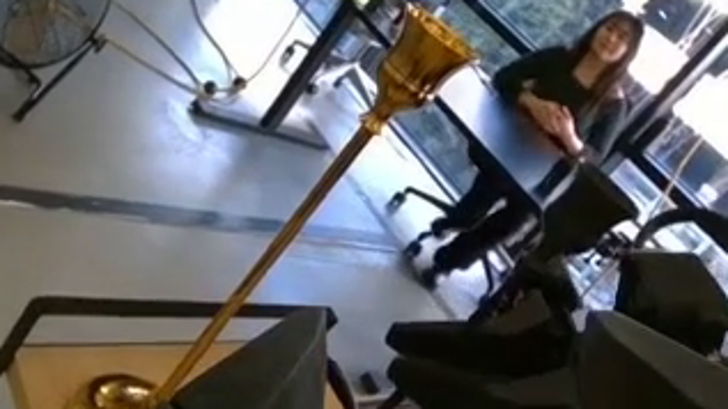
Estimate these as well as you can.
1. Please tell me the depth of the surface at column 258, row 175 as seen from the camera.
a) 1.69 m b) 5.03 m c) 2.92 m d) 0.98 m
c) 2.92 m
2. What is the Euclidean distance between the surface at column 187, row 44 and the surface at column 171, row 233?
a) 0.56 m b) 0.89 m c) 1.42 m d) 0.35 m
c) 1.42 m
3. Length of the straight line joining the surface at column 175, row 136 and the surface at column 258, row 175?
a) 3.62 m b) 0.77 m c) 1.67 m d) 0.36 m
d) 0.36 m
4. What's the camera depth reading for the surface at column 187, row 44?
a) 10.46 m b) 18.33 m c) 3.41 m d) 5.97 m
c) 3.41 m
